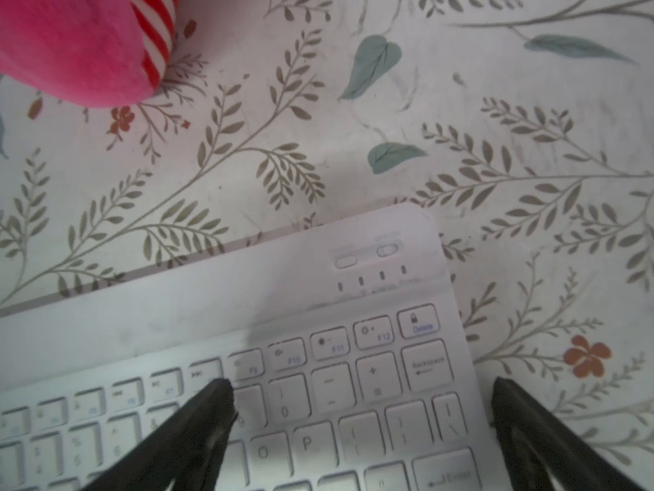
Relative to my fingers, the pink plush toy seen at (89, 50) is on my left.
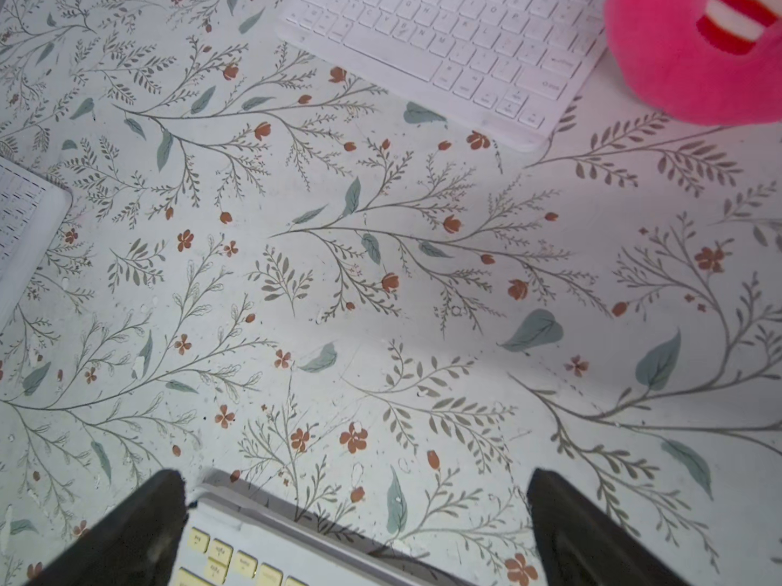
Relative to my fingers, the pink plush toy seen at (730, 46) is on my right.
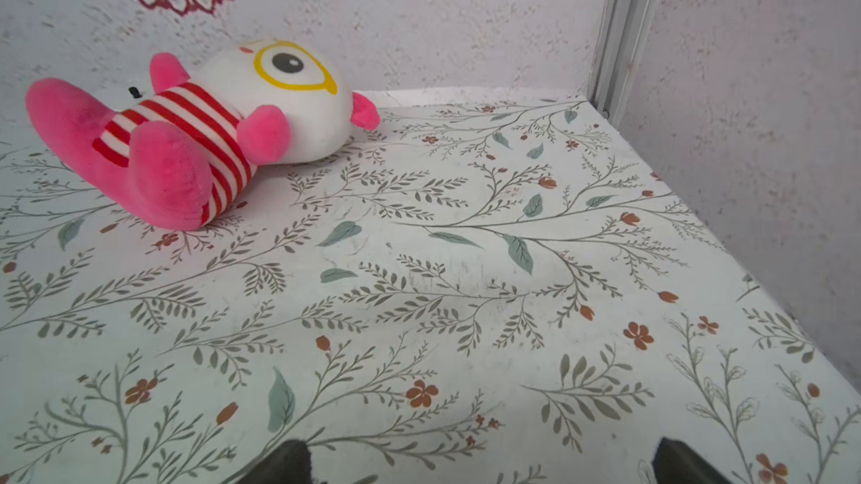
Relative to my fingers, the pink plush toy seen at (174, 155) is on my left.
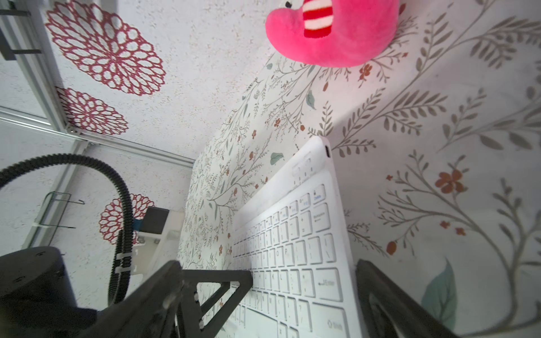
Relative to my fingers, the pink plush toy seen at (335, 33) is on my right.
